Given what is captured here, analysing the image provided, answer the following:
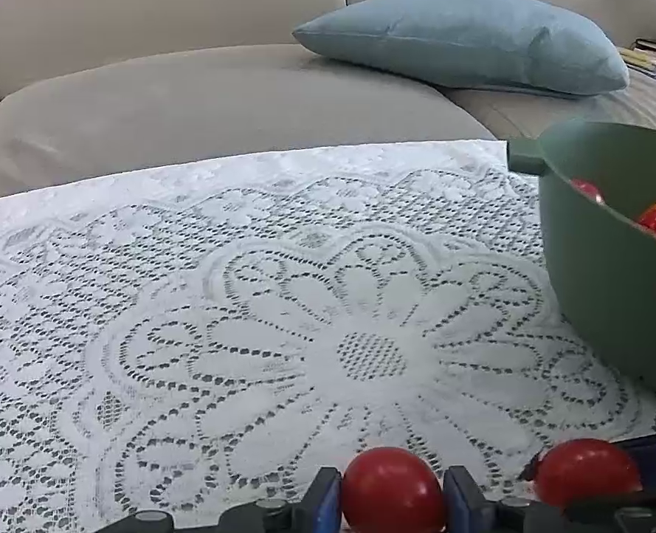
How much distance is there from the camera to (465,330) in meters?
0.252

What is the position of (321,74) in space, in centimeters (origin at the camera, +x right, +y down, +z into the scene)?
(-1.4, -25.4, 69.9)

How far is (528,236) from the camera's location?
1.108 ft

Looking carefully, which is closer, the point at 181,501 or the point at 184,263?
the point at 181,501

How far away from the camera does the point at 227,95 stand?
24.30 inches

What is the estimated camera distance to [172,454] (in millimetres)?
189

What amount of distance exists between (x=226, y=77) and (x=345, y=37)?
16.7cm

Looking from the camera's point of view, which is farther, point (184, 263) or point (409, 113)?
point (409, 113)

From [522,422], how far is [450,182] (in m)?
0.246

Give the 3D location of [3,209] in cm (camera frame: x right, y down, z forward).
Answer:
(-26.7, -5.6, 39.4)

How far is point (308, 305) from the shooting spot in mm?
271

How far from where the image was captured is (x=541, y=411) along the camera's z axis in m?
0.205

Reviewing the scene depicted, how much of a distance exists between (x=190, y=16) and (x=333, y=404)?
1044mm

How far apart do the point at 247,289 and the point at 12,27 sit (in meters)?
1.049

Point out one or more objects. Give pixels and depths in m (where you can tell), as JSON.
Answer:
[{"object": "beige sofa", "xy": [175, 78], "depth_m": 0.694}, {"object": "lace tablecloth", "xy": [175, 314]}, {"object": "red cherry tomato", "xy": [392, 506], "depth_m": 0.130}, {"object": "green bowl", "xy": [654, 314], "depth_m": 0.178}, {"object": "blue pillow", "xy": [470, 41], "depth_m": 0.670}]

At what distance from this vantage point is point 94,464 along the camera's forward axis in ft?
0.602

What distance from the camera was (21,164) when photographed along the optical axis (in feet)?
1.631

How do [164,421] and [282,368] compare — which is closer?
[164,421]
